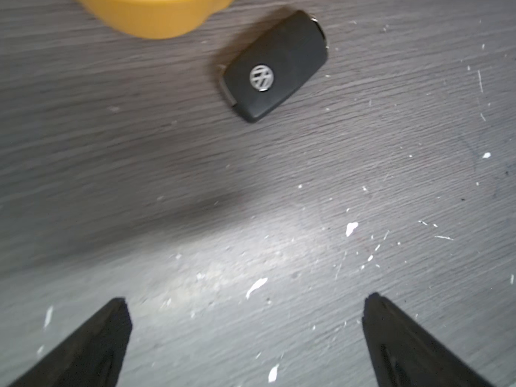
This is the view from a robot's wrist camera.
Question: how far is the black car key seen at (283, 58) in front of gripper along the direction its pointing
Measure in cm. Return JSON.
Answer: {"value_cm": 8.3}

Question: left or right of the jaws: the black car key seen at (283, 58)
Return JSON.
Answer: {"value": "right"}

